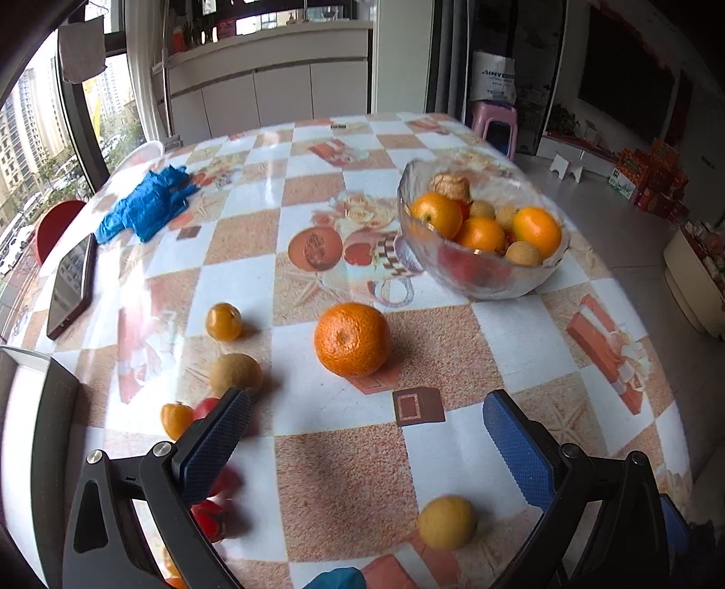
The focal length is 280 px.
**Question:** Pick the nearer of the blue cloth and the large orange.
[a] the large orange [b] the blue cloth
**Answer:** [a]

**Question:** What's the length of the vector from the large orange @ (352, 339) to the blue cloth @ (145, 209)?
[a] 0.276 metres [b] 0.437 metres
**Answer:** [a]

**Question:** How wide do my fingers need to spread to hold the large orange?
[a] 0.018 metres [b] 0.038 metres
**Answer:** [b]

